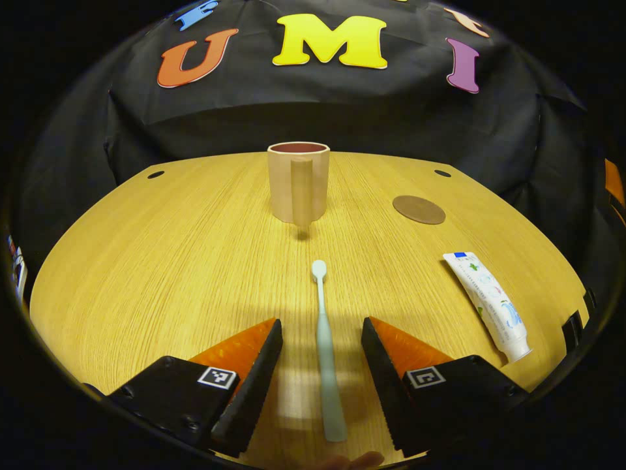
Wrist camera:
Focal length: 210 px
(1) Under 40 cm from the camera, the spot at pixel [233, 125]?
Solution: nope
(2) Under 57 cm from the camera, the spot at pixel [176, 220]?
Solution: yep
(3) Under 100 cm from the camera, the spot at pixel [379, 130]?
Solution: yep
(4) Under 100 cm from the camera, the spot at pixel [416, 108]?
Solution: yep
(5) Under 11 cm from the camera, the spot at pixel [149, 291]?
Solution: nope
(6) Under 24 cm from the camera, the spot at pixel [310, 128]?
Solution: nope
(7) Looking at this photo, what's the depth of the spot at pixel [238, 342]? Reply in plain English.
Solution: The camera is 10.6 cm from the spot at pixel [238, 342].
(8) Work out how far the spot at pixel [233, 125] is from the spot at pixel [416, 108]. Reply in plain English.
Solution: Just about 54.7 cm.
